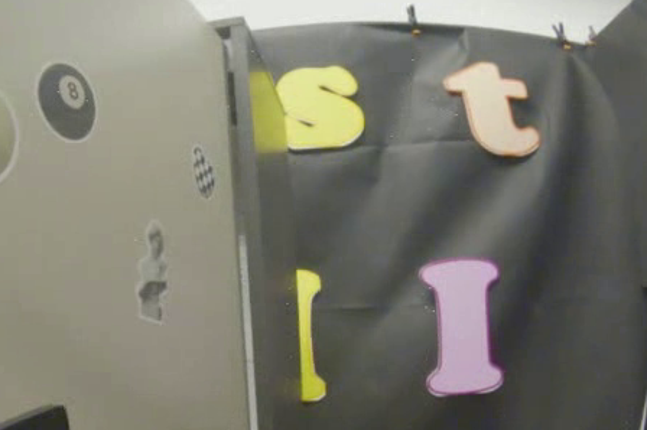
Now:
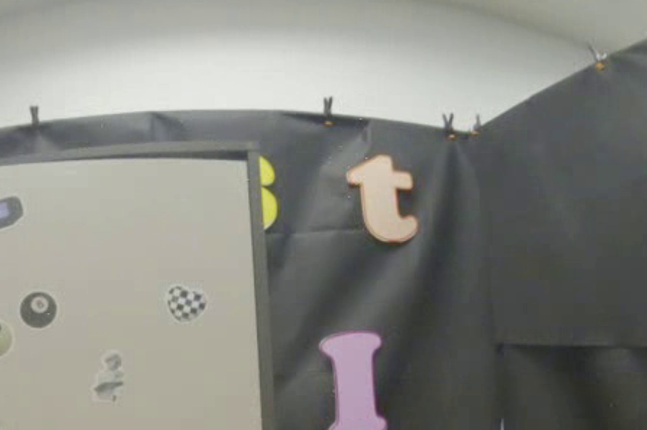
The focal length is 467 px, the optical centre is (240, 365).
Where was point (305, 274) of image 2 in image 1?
[404, 191]
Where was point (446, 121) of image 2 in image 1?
[557, 31]
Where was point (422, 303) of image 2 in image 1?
[549, 233]
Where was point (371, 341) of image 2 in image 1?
[485, 272]
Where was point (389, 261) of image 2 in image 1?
[506, 180]
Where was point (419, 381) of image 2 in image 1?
[548, 329]
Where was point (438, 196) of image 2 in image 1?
[561, 112]
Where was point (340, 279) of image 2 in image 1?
[446, 197]
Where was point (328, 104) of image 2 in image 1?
[411, 12]
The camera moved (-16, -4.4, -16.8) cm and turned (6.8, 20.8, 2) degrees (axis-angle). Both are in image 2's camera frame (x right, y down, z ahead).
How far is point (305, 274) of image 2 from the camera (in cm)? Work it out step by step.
Match in image 1: (404, 191)
Lens distortion: too large to triangulate
Estimated depth ≈ 111.0 cm
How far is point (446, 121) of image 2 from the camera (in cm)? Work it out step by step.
Match in image 1: (557, 31)
Lens distortion: too large to triangulate
Estimated depth ≈ 112.4 cm
